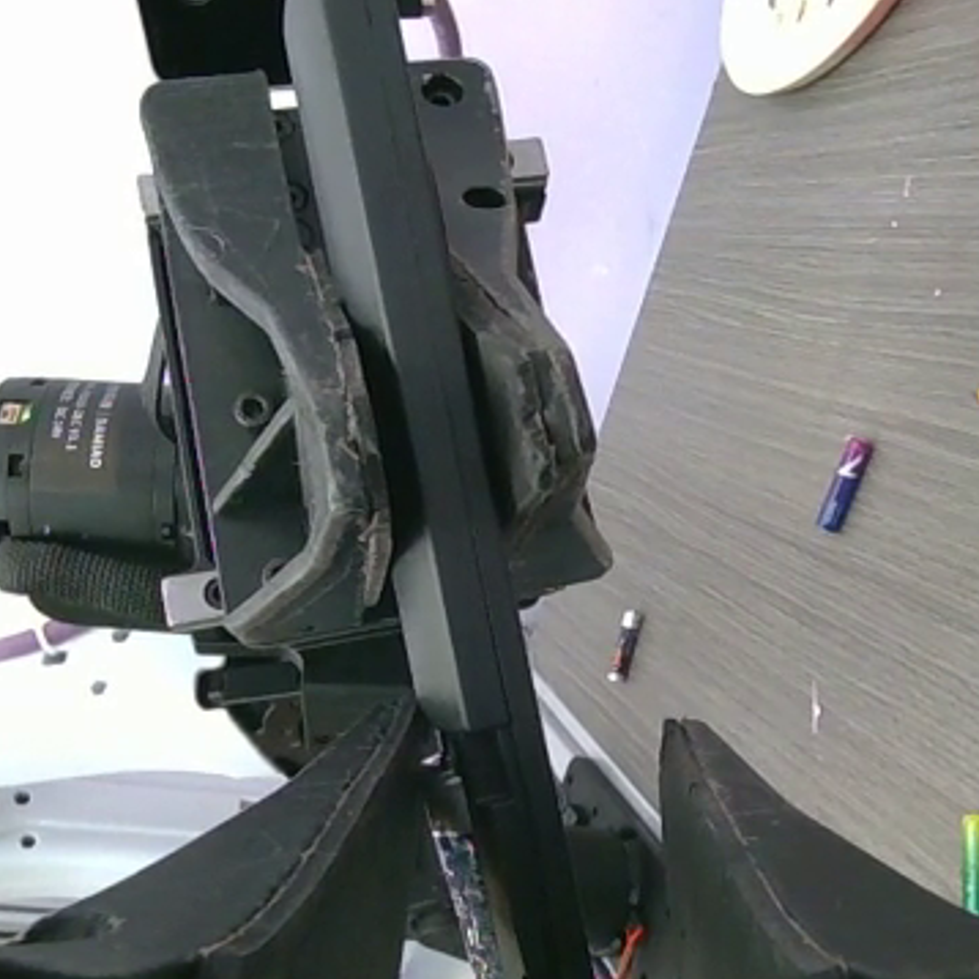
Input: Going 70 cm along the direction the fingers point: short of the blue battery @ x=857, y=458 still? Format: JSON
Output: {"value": false}
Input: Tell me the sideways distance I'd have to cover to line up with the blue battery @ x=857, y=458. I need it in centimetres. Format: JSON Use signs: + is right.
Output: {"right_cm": 13.3}
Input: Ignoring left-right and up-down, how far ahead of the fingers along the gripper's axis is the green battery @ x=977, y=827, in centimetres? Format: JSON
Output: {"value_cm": 9.6}
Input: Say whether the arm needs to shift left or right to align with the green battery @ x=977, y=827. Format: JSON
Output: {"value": "right"}
